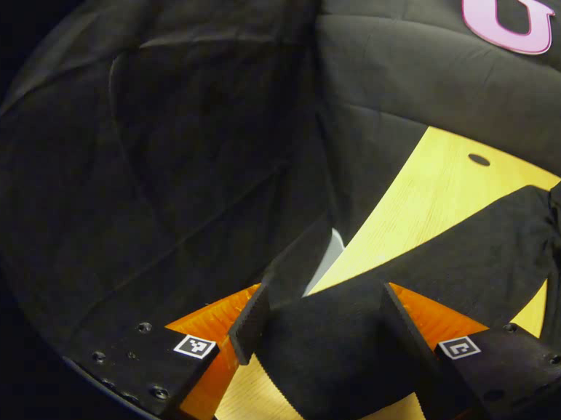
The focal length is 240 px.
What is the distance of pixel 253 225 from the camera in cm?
59.4

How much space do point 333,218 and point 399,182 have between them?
0.700 meters

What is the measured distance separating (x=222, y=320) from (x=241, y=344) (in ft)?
0.056

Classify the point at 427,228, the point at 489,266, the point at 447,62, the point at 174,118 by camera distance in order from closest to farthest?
the point at 489,266, the point at 427,228, the point at 174,118, the point at 447,62

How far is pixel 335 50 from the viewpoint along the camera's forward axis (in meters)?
0.533

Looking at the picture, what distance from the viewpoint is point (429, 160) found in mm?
332

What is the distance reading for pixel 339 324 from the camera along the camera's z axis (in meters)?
0.142

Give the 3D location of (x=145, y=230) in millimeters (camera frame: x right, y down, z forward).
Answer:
(-229, 42, 340)

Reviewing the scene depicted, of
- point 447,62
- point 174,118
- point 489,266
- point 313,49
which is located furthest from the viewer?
point 313,49

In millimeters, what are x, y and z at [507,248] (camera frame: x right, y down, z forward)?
(241, 57, 156)

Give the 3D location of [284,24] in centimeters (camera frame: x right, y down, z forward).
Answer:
(-2.1, -47.0, 35.9)

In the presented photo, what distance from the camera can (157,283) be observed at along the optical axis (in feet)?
1.265

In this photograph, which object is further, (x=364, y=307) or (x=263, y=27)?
(x=263, y=27)

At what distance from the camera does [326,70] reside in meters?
0.596

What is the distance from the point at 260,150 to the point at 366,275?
0.425 meters

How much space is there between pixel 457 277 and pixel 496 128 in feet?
1.828

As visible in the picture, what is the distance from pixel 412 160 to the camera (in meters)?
0.339

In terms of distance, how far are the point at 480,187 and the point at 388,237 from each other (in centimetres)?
21.9

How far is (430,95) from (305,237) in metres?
0.701

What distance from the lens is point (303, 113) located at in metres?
0.671

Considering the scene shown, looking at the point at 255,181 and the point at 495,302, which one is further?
the point at 255,181

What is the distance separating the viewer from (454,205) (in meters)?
0.233

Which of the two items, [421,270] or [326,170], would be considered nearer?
[421,270]
